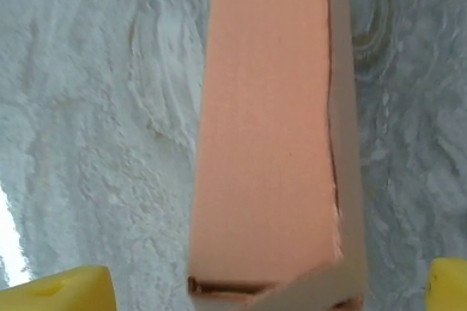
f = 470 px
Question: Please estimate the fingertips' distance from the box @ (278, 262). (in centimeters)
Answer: ~1.5 cm

